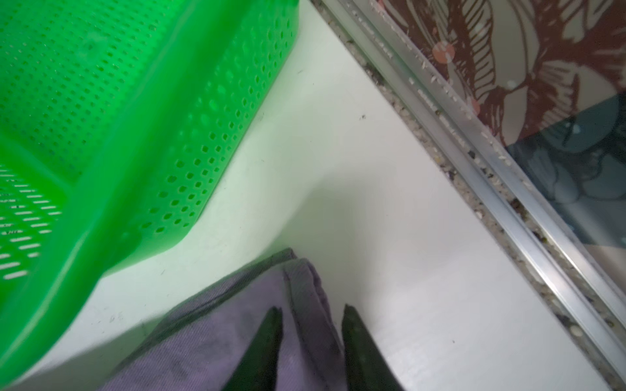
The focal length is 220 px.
Q: The surface at column 70, row 376 — depth (cm)? Digits only.
A: 15.0
Q: What distance separates the surface at column 498, row 308 from the surface at column 377, row 264 (cm)? Digits only.
A: 7.0
Q: Camera distance of the surface at column 542, row 233 (cm)? Digits only.
A: 17.5
Q: How far apart, point to point, are the surface at column 332, row 66 and the surface at column 542, row 233 (cm)? Digits only.
A: 20.6
